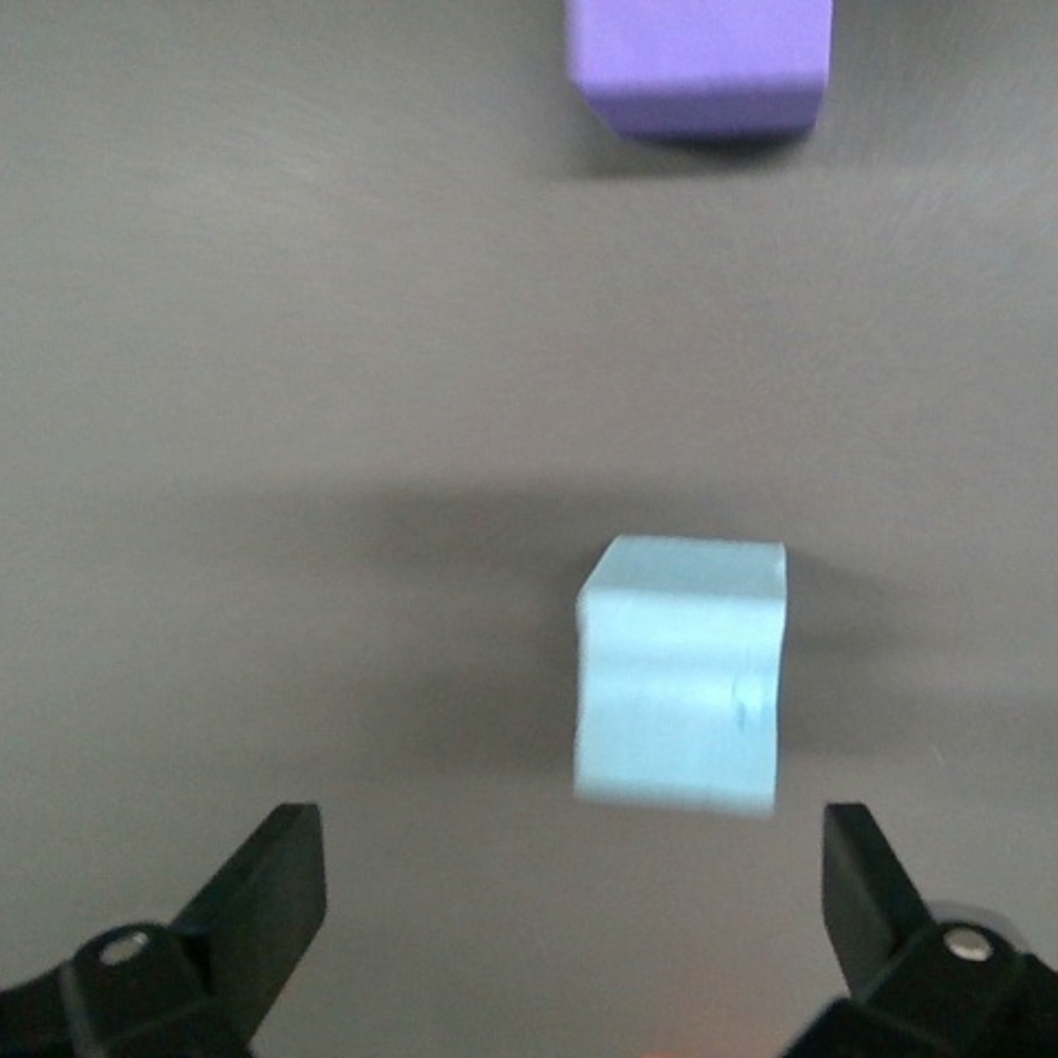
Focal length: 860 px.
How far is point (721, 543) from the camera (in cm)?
29.2
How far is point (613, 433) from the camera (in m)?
0.29
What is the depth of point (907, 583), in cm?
28.5
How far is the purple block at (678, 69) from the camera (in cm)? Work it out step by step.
Actual size ~ 6.2 cm
Edge pixels: (569, 69), (827, 69)
Size in the image = 827 - 569 = 258 px
Distance = focal length * actual size / size in the image = 860 * 6.2 / 258 = 20.7 cm
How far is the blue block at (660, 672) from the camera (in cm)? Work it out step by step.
Actual size ~ 5.3 cm
Edge pixels: (581, 668), (777, 679)
Size in the image = sqrt((777 - 581)**2 + (679 - 668)**2) = 196 px
Distance = focal length * actual size / size in the image = 860 * 5.3 / 196 = 23.3 cm
